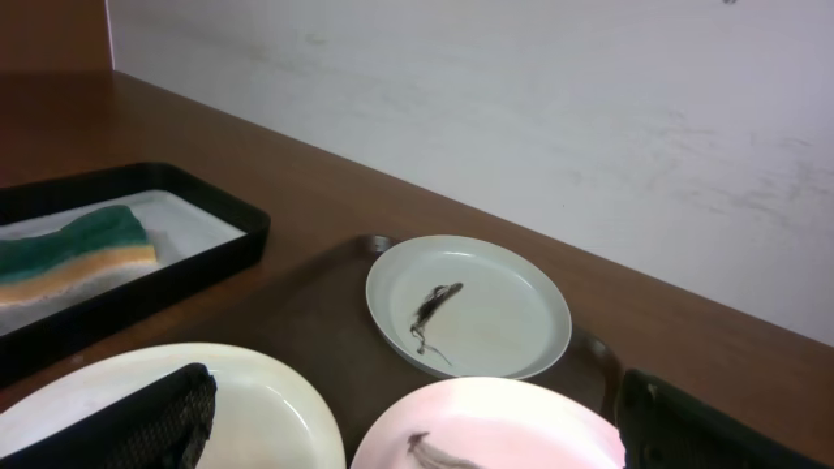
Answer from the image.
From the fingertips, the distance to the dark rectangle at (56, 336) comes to 28.9cm.
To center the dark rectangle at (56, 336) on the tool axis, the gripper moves 23.0cm to the left and 10.1cm down.
